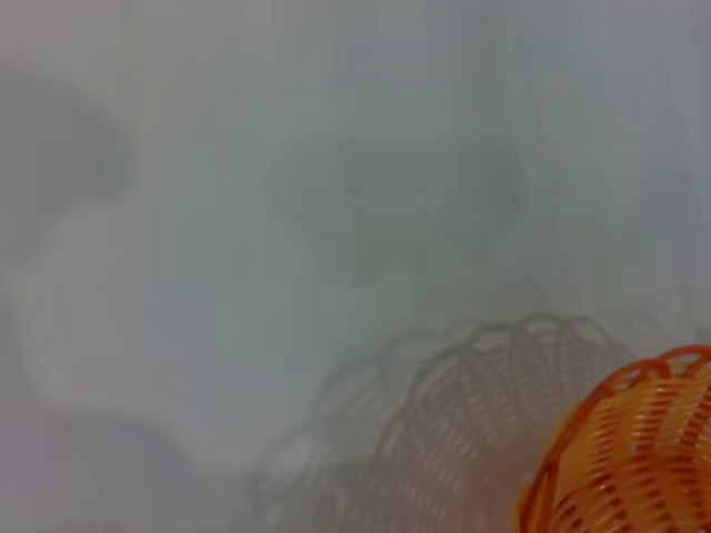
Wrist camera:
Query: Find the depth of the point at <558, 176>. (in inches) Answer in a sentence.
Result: The depth of the point at <558, 176> is 11.9 inches.
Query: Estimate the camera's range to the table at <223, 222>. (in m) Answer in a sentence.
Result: The estimated depth of the table at <223, 222> from the camera is 0.200 metres.
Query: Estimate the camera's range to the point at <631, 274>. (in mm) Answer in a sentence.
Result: The z-distance from the camera to the point at <631, 274> is 323 millimetres.
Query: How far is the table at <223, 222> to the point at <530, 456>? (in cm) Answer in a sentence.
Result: The Euclidean distance from the table at <223, 222> to the point at <530, 456> measures 15.1 centimetres.
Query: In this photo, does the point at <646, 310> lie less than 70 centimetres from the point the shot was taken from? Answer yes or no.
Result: Yes
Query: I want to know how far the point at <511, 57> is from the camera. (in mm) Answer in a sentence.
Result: The point at <511, 57> lies at roughly 293 millimetres from the camera.
